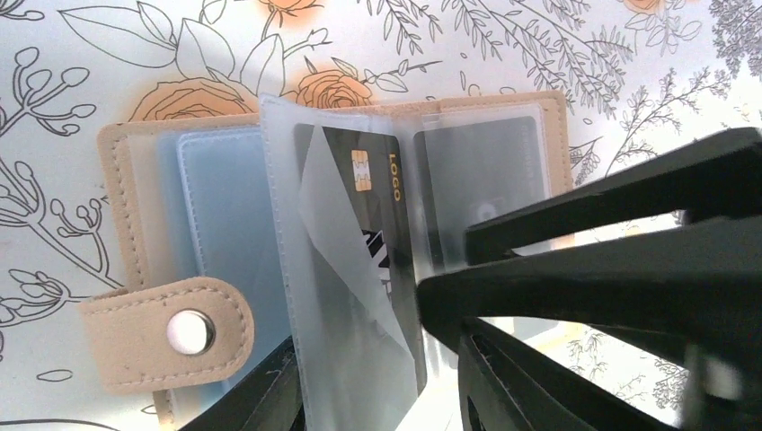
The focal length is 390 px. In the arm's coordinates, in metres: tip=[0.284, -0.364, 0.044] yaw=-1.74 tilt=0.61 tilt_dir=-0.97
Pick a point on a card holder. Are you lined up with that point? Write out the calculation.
Card holder: pixel (136, 144)
Going straight down, the gripper lands at: (376, 344)
Offset right in the image ≈ -0.056 m
Offset up in the image ≈ 0.053 m
Image right, in the arm's axes = (cos(yaw), sin(yaw)) = (cos(-1.74), sin(-1.74)) = (-0.168, -0.986)
Image up, in the arm's axes = (-sin(yaw), cos(yaw)) = (0.986, -0.168)
Move = offset right × image right + offset up × image up = -0.056 × (-0.168, -0.986) + 0.053 × (0.986, -0.168) = (0.062, 0.046) m
Goal = tip + move = (0.284, -0.364) + (0.062, 0.046) = (0.346, -0.318) m
Length of the move = √(0.062² + 0.046²) = 0.077 m
Lined up (within 0.02 m)? 0.077 ≥ 0.02, so no
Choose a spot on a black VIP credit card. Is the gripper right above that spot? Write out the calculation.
Black VIP credit card: pixel (366, 152)
Going straight down, the gripper lands at: (376, 344)
Offset right in the image ≈ 0.002 m
Offset up in the image ≈ 0.051 m
Image right, in the arm's axes = (cos(yaw), sin(yaw)) = (cos(-1.74), sin(-1.74)) = (-0.168, -0.986)
Image up, in the arm's axes = (-sin(yaw), cos(yaw)) = (0.986, -0.168)
Move = offset right × image right + offset up × image up = 0.002 × (-0.168, -0.986) + 0.051 × (0.986, -0.168) = (0.050, -0.011) m
Goal = tip + move = (0.284, -0.364) + (0.050, -0.011) = (0.334, -0.375) m
Length of the move = √(0.050² + (-0.011)²) = 0.051 m
Lined up (within 0.02 m)? 0.051 ≥ 0.02, so no
